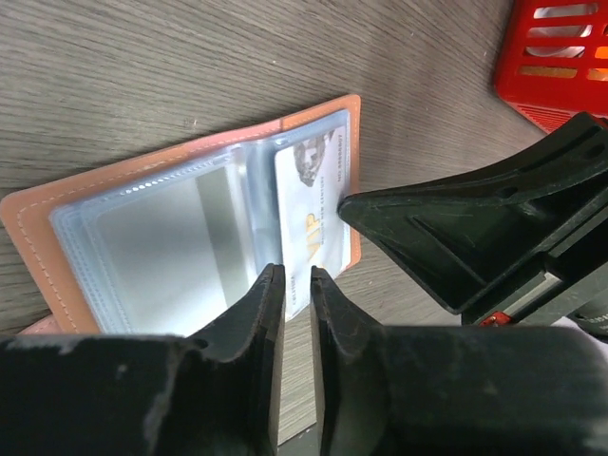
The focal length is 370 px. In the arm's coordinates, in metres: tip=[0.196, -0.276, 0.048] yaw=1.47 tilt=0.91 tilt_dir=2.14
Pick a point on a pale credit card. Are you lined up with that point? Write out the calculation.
Pale credit card: pixel (313, 168)
Spot straight below the gripper: (249, 253)
Gap right in the image ≈ 0.034 m
Gap up in the image ≈ 0.035 m
Image right, in the arm's axes = (cos(yaw), sin(yaw)) = (cos(1.47), sin(1.47)) = (0.101, 0.995)
Image up, in the arm's axes = (-sin(yaw), cos(yaw)) = (-0.995, 0.101)
Move = gap right × image right + gap up × image up = 0.034 × (0.101, 0.995) + 0.035 × (-0.995, 0.101) = (-0.031, 0.037) m
Goal = tip + move = (0.196, -0.276) + (-0.031, 0.037) = (0.165, -0.239) m
Length of the move = √((-0.031)² + 0.037²) = 0.048 m
Lined up (within 0.02 m)? 0.048 ≥ 0.02, so no
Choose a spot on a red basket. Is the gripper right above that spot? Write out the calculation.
Red basket: pixel (552, 70)
Spot straight below the gripper: (249, 253)
Gap right in the image ≈ 0.259 m
Gap up in the image ≈ 0.084 m
Image right, in the arm's axes = (cos(yaw), sin(yaw)) = (cos(1.47), sin(1.47)) = (0.101, 0.995)
Image up, in the arm's axes = (-sin(yaw), cos(yaw)) = (-0.995, 0.101)
Move = gap right × image right + gap up × image up = 0.259 × (0.101, 0.995) + 0.084 × (-0.995, 0.101) = (-0.057, 0.266) m
Goal = tip + move = (0.196, -0.276) + (-0.057, 0.266) = (0.139, -0.010) m
Length of the move = √((-0.057)² + 0.266²) = 0.272 m
Lined up (within 0.02 m)? 0.272 ≥ 0.02, so no
